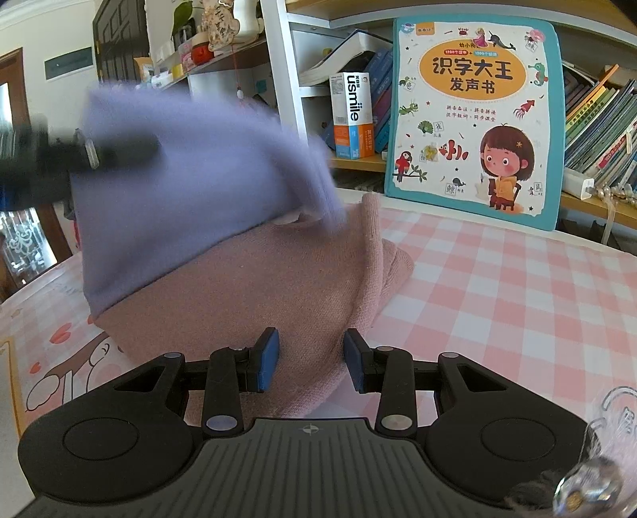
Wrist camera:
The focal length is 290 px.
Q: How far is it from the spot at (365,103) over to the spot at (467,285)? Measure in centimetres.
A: 35cm.
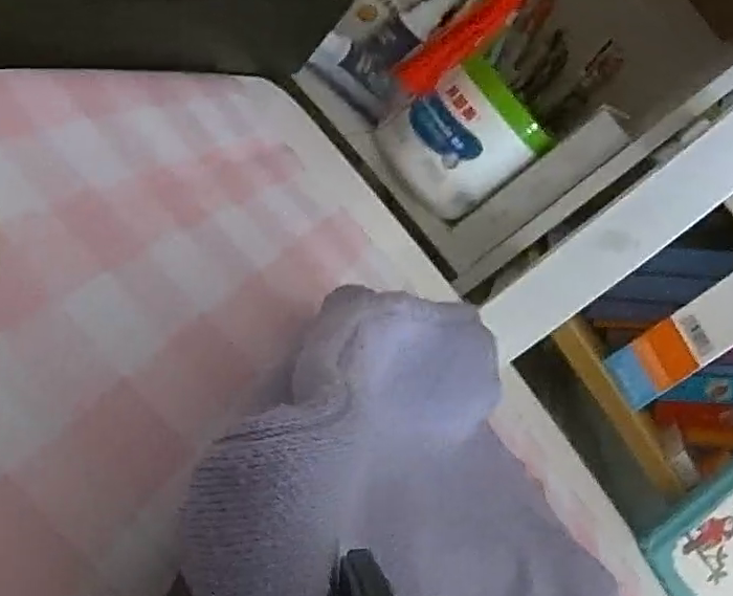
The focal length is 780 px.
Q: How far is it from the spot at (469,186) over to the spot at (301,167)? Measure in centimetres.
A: 17cm.
